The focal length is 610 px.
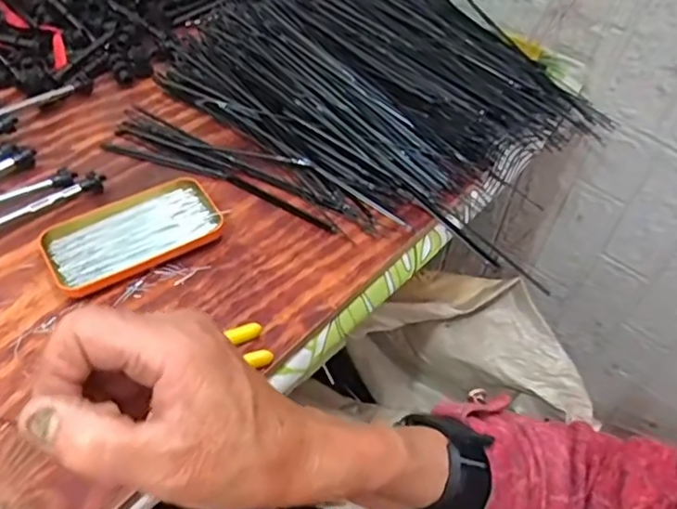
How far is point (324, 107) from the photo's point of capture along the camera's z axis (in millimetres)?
606

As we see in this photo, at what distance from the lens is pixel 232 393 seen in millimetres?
249

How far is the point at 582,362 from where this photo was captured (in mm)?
1040

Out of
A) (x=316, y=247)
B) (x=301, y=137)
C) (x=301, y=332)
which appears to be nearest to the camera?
(x=301, y=332)

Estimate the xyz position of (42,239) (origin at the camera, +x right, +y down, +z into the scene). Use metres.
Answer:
(-0.248, -0.013, 0.513)

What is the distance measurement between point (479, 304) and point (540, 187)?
241mm

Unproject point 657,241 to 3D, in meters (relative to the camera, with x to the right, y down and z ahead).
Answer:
(0.422, -0.018, 0.814)

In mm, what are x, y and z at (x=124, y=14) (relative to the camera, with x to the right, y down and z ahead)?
(-247, -277, 709)

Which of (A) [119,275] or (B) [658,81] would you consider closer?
(A) [119,275]

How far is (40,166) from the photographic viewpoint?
0.589m

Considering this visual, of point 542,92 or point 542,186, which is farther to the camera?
point 542,186

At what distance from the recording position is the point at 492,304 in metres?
0.775

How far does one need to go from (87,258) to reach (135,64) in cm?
25.6

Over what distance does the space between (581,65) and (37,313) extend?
64.6 cm

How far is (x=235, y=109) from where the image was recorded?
2.041 feet

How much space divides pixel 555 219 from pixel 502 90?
1.060 feet

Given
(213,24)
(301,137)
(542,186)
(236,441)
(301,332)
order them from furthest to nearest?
(542,186), (213,24), (301,137), (301,332), (236,441)

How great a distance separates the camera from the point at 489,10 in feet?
2.502

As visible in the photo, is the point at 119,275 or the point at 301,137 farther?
the point at 301,137

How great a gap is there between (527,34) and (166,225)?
0.504 m

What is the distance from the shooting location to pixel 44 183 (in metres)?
0.560

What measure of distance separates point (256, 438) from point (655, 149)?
681mm

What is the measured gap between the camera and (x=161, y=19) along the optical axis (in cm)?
71.6
